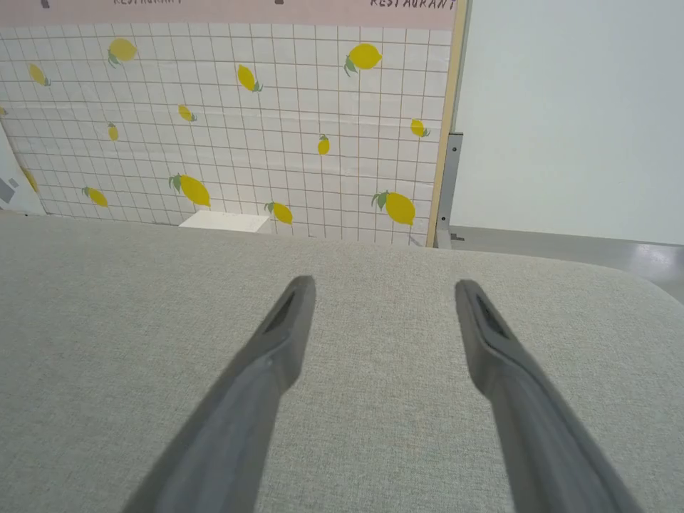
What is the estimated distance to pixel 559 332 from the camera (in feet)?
1.000

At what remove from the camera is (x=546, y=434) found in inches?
2.34

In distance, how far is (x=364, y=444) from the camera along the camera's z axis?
0.735 ft

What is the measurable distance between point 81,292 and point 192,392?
0.639 feet

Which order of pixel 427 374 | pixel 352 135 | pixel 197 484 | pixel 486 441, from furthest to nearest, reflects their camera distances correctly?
1. pixel 352 135
2. pixel 427 374
3. pixel 486 441
4. pixel 197 484

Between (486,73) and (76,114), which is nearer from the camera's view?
(486,73)

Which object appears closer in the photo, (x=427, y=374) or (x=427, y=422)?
(x=427, y=422)

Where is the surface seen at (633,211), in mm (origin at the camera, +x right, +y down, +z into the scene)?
(865, -133, 960)

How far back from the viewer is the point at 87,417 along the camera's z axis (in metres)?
0.247

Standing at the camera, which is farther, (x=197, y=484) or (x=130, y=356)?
(x=130, y=356)

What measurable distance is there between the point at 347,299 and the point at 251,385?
0.275 metres

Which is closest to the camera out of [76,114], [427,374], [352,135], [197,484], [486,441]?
[197,484]

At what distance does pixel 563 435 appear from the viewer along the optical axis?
5.8 cm

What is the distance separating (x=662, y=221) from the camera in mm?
953

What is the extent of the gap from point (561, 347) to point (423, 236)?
68.7cm

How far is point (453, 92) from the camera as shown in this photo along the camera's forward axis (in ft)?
2.515

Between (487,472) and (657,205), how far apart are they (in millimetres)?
1147

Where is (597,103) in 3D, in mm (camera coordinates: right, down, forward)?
(664, -399, 844)

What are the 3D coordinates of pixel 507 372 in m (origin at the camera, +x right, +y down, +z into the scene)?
(0.036, 0.026, 0.074)

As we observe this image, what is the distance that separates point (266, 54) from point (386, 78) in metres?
0.284

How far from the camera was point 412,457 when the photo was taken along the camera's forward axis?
216mm

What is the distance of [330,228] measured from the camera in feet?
3.329

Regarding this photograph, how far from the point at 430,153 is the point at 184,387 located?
29.66 inches
